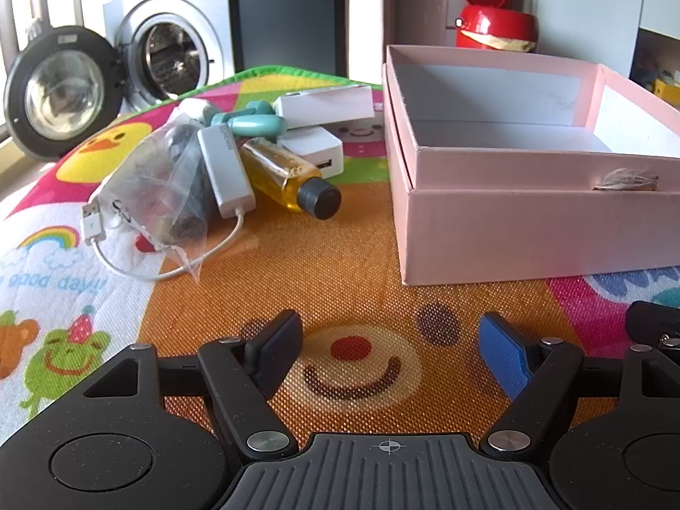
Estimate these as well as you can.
Prompt: How wide is the black cap at (x=318, y=197) where the fingers would close on it?
Response: About 24mm.

Prompt: Let me check the distance from the plastic bag at (x=160, y=192) to the black cap at (x=318, y=197).
Response: ~84mm

Prompt: In terms of depth, which comes first from the camera: the plastic bag at (x=160, y=192) or the pink box at (x=476, y=152)?
Response: the pink box

